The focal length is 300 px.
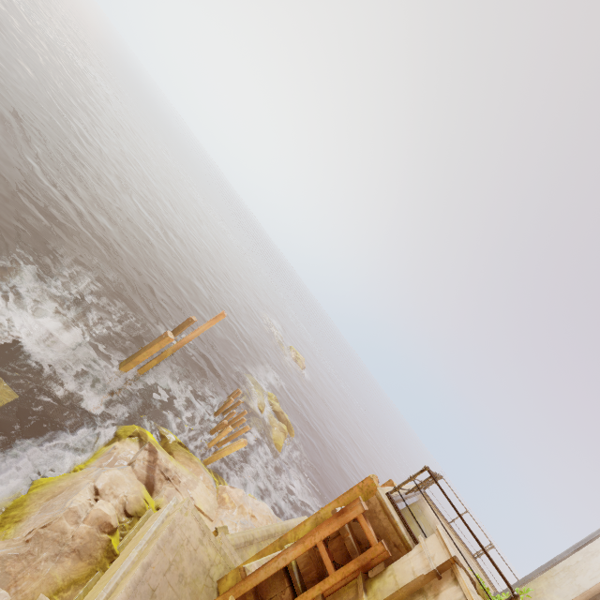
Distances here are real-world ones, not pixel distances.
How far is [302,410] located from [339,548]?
112 feet

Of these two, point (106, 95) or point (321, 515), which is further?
point (106, 95)

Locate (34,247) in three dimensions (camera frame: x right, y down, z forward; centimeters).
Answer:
(-1364, -267, 1540)

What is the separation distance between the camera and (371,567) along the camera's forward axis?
5.12 metres

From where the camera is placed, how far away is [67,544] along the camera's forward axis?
6.73m

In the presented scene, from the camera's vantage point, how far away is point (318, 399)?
50562 mm

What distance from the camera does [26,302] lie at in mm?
12289

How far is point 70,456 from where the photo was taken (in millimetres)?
9969

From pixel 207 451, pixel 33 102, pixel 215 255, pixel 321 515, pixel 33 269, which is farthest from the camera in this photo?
pixel 215 255

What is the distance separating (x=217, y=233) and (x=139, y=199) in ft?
119

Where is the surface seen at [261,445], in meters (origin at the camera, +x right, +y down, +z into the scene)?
(-2.87, 10.76, 22.14)

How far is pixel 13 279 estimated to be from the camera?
41.0ft

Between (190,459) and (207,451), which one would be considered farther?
(207,451)

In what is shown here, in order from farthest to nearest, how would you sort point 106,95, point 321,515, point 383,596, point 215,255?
point 106,95
point 215,255
point 321,515
point 383,596

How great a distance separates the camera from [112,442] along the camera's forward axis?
1077cm

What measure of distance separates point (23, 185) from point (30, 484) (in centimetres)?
1797

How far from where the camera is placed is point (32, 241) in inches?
614

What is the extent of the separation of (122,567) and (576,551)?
11.7 m

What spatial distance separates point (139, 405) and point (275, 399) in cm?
1518

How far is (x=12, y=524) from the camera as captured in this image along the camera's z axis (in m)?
7.03

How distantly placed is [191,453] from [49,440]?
618cm

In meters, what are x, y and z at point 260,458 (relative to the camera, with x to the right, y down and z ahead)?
(-2.85, 11.38, 21.48)

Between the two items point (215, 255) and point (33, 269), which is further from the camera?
point (215, 255)
